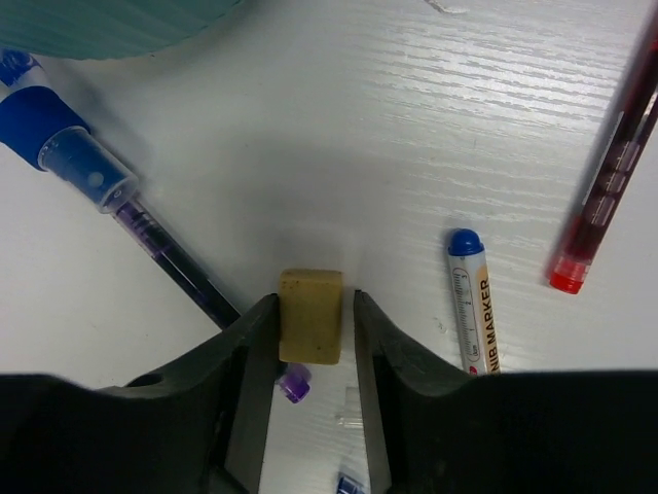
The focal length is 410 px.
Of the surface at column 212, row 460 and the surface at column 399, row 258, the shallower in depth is the surface at column 212, row 460.
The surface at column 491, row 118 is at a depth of 5.1 inches.
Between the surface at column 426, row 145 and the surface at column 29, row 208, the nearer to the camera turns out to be the surface at column 426, row 145.
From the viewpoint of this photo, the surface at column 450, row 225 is 5.5 inches away.
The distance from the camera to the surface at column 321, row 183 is 5.5 inches.
